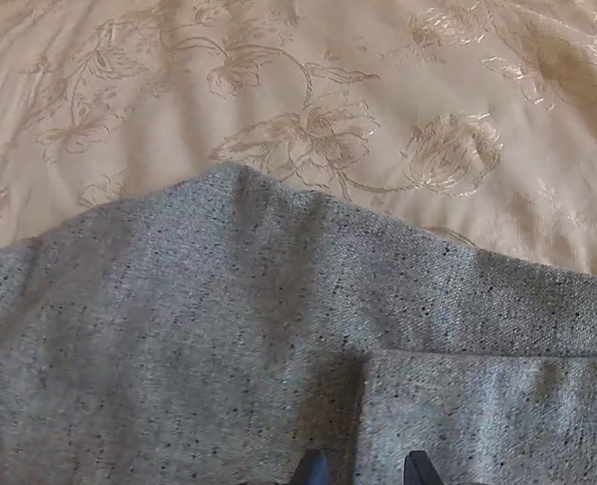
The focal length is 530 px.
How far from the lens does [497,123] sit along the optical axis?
27.5cm

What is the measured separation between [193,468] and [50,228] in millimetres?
192

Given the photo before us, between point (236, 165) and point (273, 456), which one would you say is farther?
point (236, 165)

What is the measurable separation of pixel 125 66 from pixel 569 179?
343 millimetres

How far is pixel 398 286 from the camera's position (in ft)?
0.696

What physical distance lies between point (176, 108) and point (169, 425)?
22.4 cm

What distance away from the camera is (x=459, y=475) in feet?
0.547

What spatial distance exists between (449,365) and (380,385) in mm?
26

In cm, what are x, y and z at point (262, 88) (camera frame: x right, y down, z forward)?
(-2.5, -10.2, 33.8)

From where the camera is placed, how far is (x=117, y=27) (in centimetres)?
46.0

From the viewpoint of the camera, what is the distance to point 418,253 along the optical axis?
0.217 meters

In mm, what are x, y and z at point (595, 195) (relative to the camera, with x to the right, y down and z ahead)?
(147, -28, 235)

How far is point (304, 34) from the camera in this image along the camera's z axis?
36.7cm

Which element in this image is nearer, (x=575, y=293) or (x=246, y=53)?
(x=575, y=293)

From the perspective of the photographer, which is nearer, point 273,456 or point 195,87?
point 273,456

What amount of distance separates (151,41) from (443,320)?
353 millimetres

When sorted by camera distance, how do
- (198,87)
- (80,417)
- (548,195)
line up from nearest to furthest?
(80,417) < (548,195) < (198,87)

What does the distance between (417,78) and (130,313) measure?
0.705 feet

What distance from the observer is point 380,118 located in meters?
0.296

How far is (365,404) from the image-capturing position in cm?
18.0

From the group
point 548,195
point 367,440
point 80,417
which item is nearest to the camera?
point 367,440

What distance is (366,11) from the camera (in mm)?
371

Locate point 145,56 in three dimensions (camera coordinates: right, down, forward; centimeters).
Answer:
(-12.8, -15.6, 40.7)
